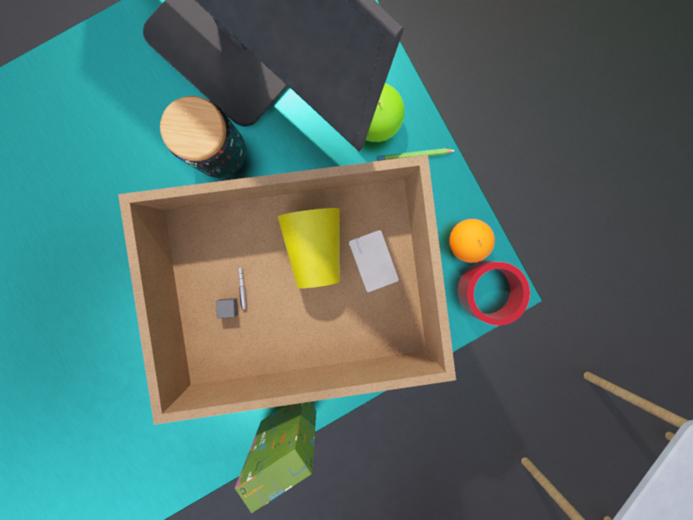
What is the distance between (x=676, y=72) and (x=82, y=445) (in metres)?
2.03

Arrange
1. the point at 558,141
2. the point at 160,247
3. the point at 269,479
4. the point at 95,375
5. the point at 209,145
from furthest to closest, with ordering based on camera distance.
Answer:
the point at 558,141 > the point at 95,375 > the point at 160,247 > the point at 209,145 > the point at 269,479

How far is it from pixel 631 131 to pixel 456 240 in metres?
1.28

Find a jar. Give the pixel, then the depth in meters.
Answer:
[203,137], 0.531 meters

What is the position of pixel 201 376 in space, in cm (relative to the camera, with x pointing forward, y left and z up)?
(67.4, 22.8, -18.3)

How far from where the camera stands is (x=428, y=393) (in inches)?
59.70

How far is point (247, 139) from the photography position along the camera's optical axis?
2.189 ft

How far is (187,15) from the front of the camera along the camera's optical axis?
64.7 centimetres

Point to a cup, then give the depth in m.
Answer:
(313,245), 0.590 m

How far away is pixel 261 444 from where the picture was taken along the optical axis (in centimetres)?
57.9

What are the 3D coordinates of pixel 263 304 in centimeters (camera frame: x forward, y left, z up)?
(67.4, 13.0, -7.0)

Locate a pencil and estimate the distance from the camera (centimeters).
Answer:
(413, 153), 66.9 centimeters

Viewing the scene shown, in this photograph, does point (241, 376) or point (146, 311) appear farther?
point (241, 376)

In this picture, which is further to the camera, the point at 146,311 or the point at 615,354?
the point at 615,354

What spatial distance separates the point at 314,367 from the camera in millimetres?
681

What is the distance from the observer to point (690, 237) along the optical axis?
1.54 meters

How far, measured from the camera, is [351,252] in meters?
0.68

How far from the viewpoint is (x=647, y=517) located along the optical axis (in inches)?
42.56

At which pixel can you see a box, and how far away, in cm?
[278,455], 50.6 cm

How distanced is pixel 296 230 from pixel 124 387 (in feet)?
1.24

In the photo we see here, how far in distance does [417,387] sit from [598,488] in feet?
2.50
